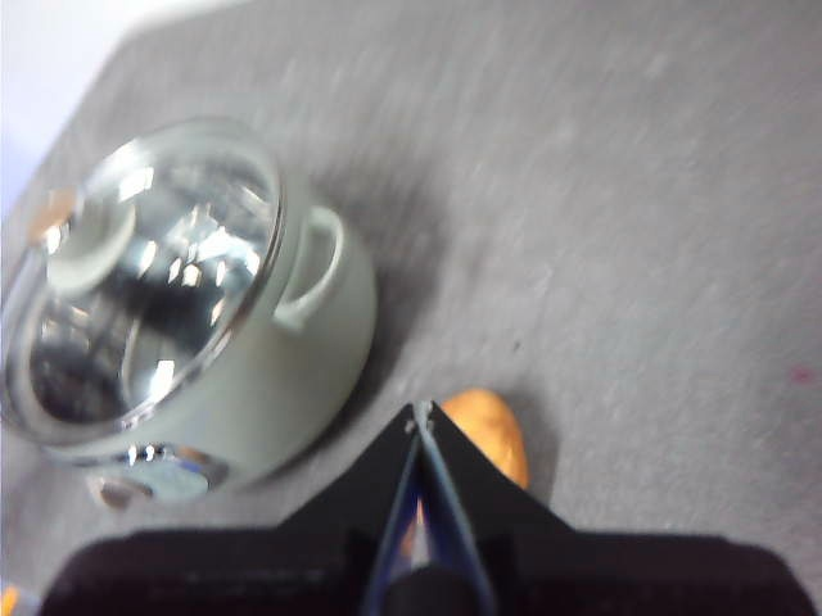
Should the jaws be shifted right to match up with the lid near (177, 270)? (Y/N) N
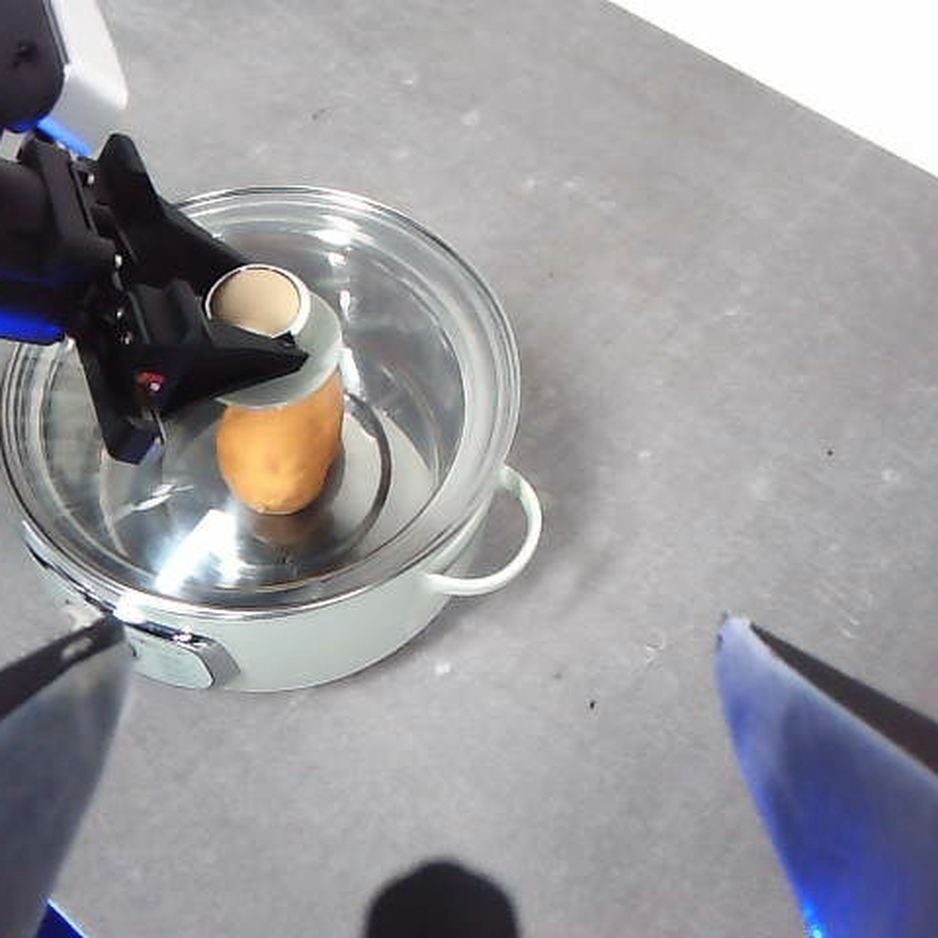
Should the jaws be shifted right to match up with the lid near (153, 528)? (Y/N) N
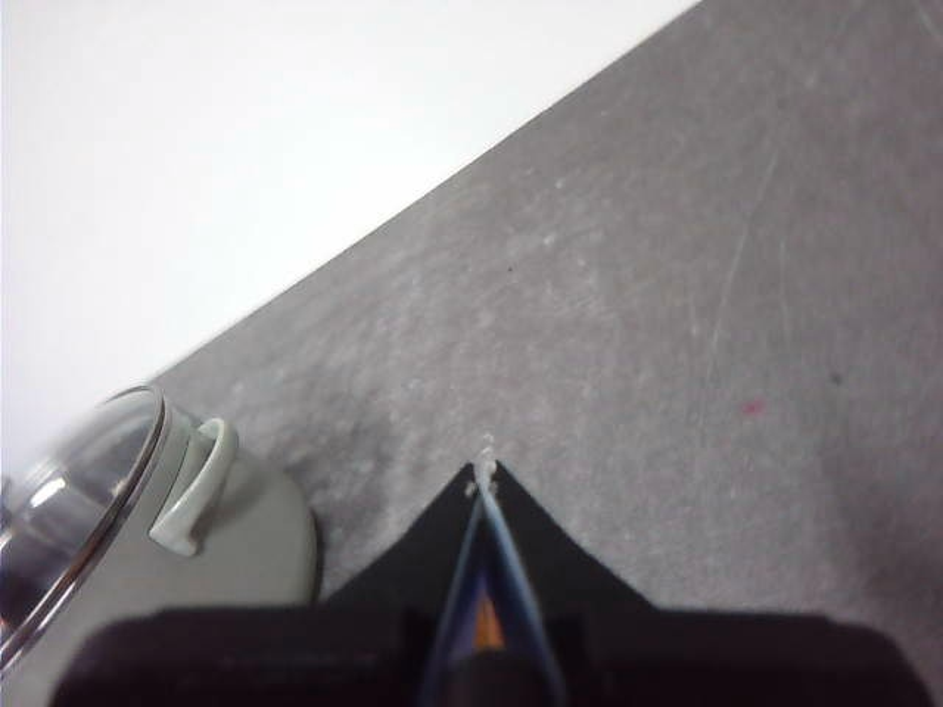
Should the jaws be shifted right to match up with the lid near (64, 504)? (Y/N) N
